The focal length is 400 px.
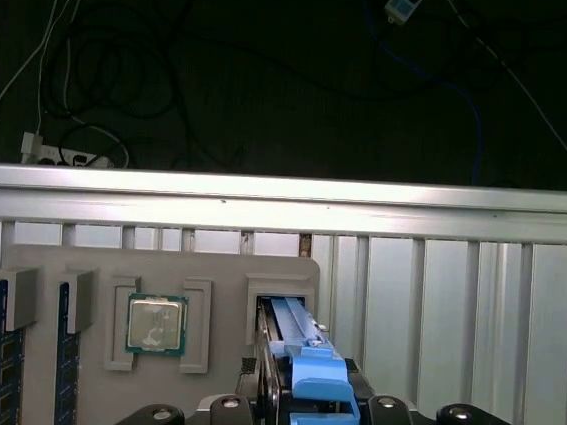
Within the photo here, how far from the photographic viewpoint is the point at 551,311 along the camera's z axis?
28.1 centimetres

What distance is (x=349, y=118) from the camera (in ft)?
3.656

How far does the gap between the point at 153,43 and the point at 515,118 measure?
1049mm

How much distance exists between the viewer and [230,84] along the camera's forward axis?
109.4cm

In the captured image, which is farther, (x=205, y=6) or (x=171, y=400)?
(x=205, y=6)

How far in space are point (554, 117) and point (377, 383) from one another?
121.2cm

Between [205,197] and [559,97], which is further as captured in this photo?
[559,97]

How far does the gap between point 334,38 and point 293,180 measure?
0.970 meters

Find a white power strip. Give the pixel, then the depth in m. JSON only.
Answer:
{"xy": [66, 155], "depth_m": 1.066}

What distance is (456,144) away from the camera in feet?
3.726

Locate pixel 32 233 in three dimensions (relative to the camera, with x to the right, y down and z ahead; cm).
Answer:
(-16.7, 1.4, 25.9)

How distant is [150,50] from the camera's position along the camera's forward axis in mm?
1085

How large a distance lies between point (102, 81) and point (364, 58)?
0.727 meters

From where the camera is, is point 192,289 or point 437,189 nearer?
point 192,289

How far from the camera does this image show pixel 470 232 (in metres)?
0.278

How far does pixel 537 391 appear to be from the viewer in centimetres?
28.0

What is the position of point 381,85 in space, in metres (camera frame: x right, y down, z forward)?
(0.276, -0.358, 1.121)

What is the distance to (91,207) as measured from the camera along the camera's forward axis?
0.862 ft
